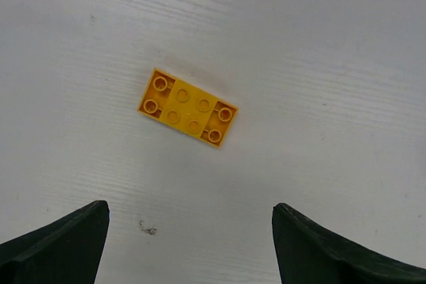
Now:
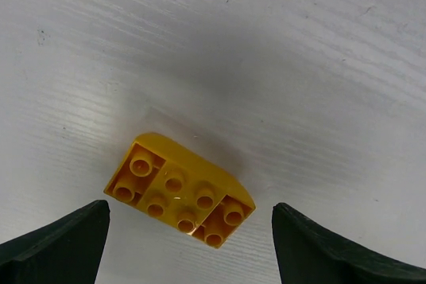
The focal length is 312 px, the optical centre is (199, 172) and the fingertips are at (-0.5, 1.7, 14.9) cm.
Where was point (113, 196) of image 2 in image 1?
[143, 110]
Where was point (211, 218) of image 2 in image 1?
[210, 119]
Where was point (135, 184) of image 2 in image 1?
[157, 97]
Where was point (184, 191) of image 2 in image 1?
[189, 100]
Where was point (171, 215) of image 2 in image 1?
[183, 122]
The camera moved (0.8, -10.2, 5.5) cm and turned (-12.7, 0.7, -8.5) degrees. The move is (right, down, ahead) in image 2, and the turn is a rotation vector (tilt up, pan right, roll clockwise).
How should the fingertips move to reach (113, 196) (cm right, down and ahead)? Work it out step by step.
Match in image 1: (143, 110)
Lens distortion: small
Corrected for the turn = (143, 110) rotated by (12.7, -0.7, 8.5) degrees = (151, 25)
Shift in y = 25 - 196 = -171 px
Pixels from centre = 25 - 172 = -147 px
Depth = (focal length * move down - pixels from centre * move ahead) / shift = (312 * (-10.2) - (-147) * 5.5) / (-171) = (-3182.4 - (-808.5)) / (-171) = -2373.9 / (-171) = 13.9 cm
Right of the camera = (x - centre x) * depth / focal length = (113 - 199) * 13.9 / 312 = -3.8 cm
Down from the camera = (y - centre y) * depth / focal length = (196 - 172) * 13.9 / 312 = 1.1 cm
Offset = (right, down, depth) - fingertips = (-3.8, 1.1, 13.9) - (-0.5, 1.7, 14.9) = (-3.3, -0.6, -1.0) cm
Between the fingers? maybe
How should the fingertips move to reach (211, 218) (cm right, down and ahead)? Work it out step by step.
Match in image 1: (210, 119)
Lens distortion: small
Corrected for the turn = (210, 119) rotated by (12.7, -0.7, 8.5) degrees = (220, 46)
Shift in y = 46 - 218 = -172 px
Pixels from centre = 46 - 172 = -126 px
Depth = (focal length * move down - pixels from centre * move ahead) / shift = (312 * (-10.2) - (-126) * 5.5) / (-172) = (-3182.4 - (-693)) / (-172) = -2489.4 / (-172) = 14.5 cm
Right of the camera = (x - centre x) * depth / focal length = (211 - 199) * 14.5 / 312 = 0.6 cm
Down from the camera = (y - centre y) * depth / focal length = (218 - 172) * 14.5 / 312 = 2.1 cm
Offset = (right, down, depth) - fingertips = (0.6, 2.1, 14.5) - (-0.5, 1.7, 14.9) = (1.1, 0.4, -0.4) cm
Between the fingers? yes
